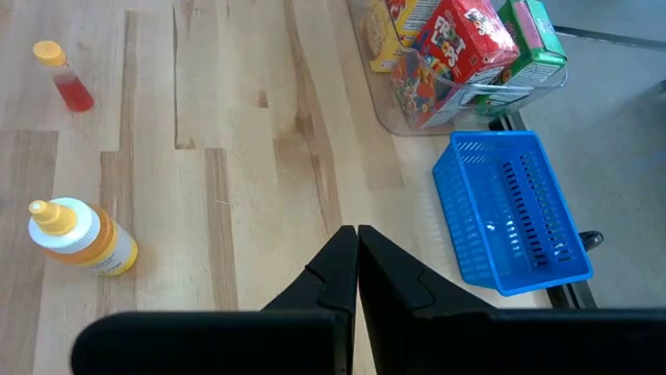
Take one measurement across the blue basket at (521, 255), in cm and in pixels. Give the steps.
Real size ≈ 11.7 cm
Edge pixels: (449, 226), (561, 194)
Apparent size = √((561 - 449)² + (226 - 194)²) = 116 px
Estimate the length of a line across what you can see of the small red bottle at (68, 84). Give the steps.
Real size ≈ 6.4 cm
Edge pixels: (42, 41), (85, 111)
Apparent size = √((85 - 42)² + (111 - 41)²) = 82 px
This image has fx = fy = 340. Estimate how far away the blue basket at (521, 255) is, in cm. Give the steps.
Distance from the camera = focal length · real size / apparent size = 340 · 11.7 / 116 = 34.3 cm
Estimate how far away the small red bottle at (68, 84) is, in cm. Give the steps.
Distance from the camera = focal length · real size / apparent size = 340 · 6.4 / 82 = 26.5 cm
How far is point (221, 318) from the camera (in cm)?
3.5
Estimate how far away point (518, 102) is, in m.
0.351
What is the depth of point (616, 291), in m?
1.367
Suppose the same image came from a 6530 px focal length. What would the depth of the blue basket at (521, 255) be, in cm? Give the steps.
Distance from the camera = focal length · real size / apparent size = 6530 · 11.7 / 116 = 658.6 cm
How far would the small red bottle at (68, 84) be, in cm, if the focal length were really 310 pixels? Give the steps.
Distance from the camera = focal length · real size / apparent size = 310 · 6.4 / 82 = 24.2 cm
